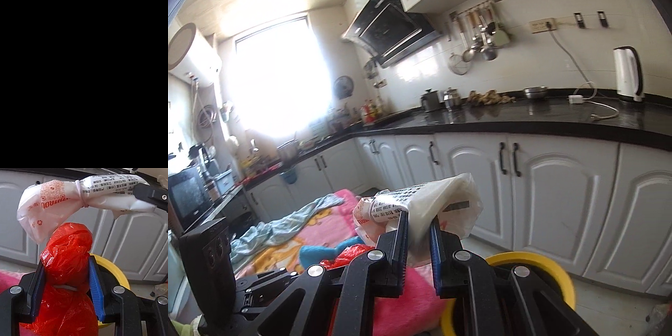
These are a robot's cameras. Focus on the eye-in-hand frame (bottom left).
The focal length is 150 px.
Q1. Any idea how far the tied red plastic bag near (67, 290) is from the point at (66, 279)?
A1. 1.2 centimeters

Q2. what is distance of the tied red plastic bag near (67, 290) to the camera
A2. 11.9 centimeters

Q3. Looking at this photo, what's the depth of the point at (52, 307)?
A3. 11.4 centimeters

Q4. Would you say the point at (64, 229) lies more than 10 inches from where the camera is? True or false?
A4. false

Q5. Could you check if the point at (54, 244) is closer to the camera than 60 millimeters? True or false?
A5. false

